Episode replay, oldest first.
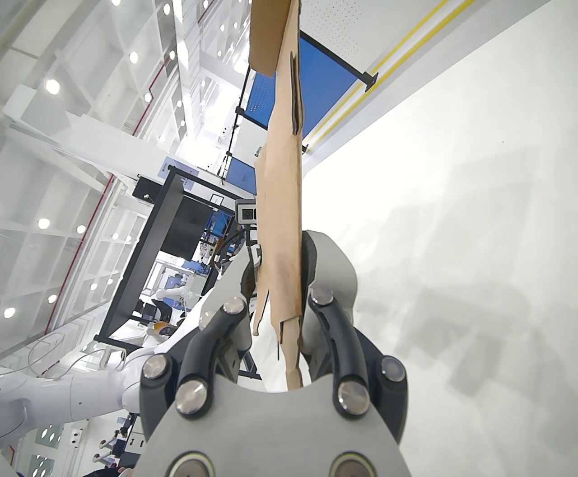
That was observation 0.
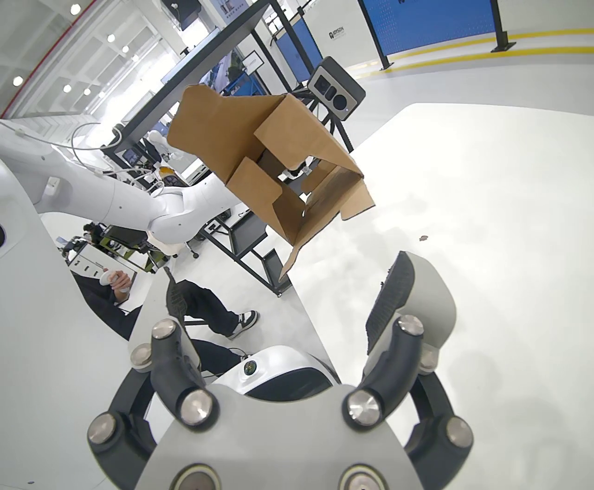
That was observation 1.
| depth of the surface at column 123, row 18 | 3.46 meters |
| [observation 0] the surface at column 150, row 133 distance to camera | 4.45 meters |
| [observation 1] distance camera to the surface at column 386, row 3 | 1.60 meters |
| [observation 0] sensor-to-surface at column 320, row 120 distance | 2.16 meters |
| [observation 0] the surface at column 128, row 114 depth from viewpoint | 4.18 meters |
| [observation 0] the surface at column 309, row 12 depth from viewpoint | 1.31 meters |
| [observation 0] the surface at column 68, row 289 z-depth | 4.12 meters |
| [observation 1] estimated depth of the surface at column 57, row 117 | 3.52 meters |
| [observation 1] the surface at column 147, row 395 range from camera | 0.07 meters |
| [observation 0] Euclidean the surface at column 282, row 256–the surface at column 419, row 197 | 0.24 meters |
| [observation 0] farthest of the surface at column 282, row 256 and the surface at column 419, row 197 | The surface at column 419, row 197 |
